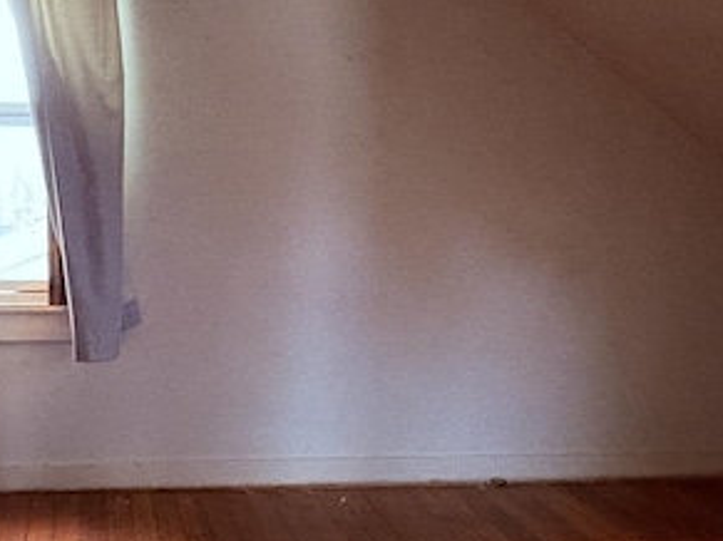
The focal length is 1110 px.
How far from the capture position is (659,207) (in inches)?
168

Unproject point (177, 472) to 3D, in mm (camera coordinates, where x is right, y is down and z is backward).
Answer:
(-661, 728, -3939)

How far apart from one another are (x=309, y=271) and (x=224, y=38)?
2.87 feet

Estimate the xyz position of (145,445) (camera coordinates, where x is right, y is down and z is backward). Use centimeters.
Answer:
(-77, 63, -391)

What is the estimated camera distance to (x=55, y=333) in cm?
380

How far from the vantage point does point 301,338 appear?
4011mm

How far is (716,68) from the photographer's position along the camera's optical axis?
143 inches

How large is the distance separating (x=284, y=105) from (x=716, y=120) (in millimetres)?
1470

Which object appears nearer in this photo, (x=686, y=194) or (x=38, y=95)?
(x=38, y=95)

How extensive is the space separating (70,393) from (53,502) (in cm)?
39

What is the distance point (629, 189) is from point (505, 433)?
1.00 metres

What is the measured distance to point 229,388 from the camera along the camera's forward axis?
396cm

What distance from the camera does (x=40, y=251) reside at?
12.7ft

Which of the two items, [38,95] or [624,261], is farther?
[624,261]

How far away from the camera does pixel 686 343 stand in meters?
4.34

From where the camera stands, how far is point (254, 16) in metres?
3.87

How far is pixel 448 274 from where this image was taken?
4113 mm

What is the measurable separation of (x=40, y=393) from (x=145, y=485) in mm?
498

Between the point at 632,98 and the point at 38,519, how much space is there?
101 inches

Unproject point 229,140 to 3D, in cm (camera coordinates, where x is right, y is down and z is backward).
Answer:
(-47, -46, -389)
